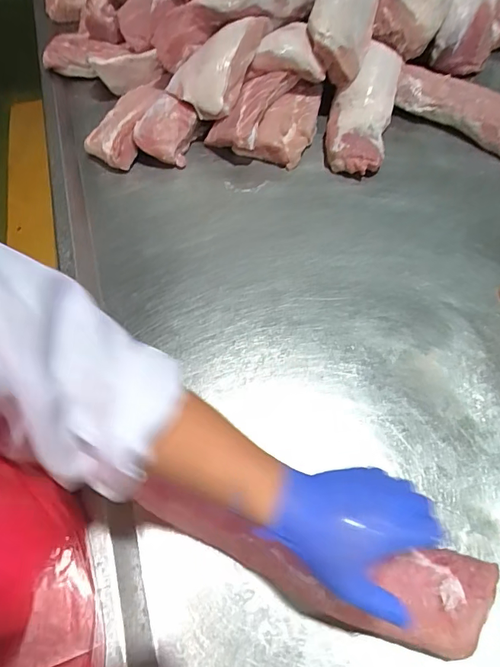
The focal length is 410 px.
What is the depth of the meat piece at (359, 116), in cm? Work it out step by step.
Opposite edges: (376, 40), (349, 175)
True span ≈ 27.6 cm
Span in pixels = √((376 - 349)² + (175 - 40)²) = 138 px
Depth = focal length · true span / span in pixels = 410 · 27.6 / 138 = 82.0 cm
